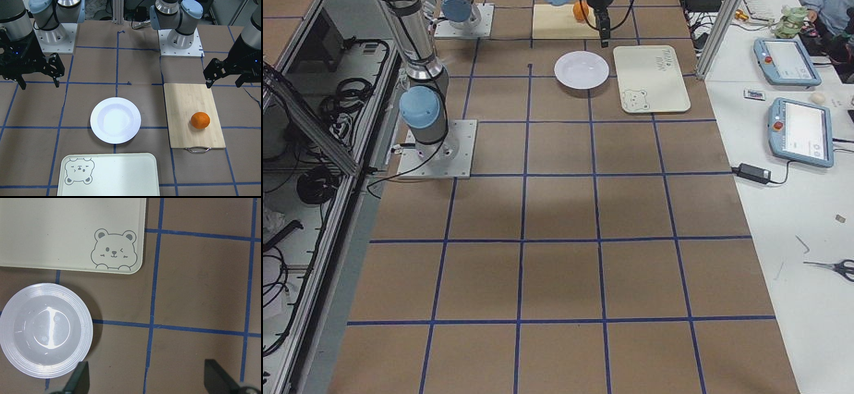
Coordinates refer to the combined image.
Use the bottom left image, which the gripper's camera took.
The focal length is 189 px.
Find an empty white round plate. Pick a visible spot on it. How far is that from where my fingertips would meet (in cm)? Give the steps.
Where the fingertips would meet: at (145, 365), depth ≈ 16.0 cm
Empty white round plate: at (45, 341), depth ≈ 46.8 cm
Ahead = object depth - fingertip depth = 46.8 - 16.0 = 30.8 cm
Right of the fingertips ≈ -23.0 cm
Down from the fingertips ≈ 5.5 cm
Total distance = √(ahead² + right² + down²) = √(30.8² + (-23.0)² + 5.5²) = 38.8 cm
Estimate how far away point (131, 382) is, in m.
0.475
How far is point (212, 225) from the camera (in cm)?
48.0
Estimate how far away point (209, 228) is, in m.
0.480
